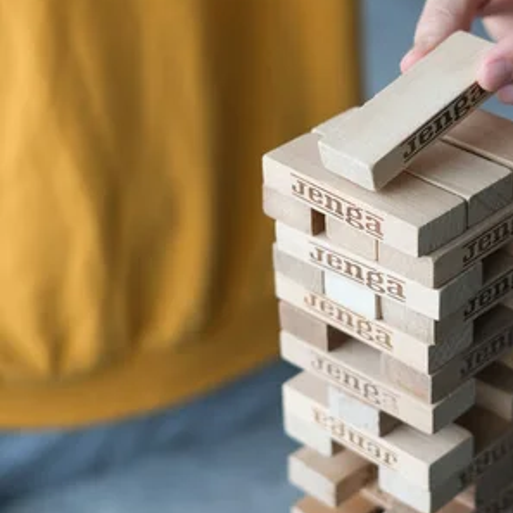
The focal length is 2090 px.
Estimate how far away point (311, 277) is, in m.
0.693
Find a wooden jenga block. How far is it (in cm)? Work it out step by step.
Position in the image: (382, 277)
Edges: (277, 242), (465, 301)
Size in pixels = √((465 − 277)² + (301 − 242)²) = 197 px
Actual size ≈ 6.3 cm
Depth = focal length × actual size / size in pixels = 2090 × 6.3 / 197 = 66.8 cm
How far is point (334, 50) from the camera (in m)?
0.954
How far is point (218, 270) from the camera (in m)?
0.952
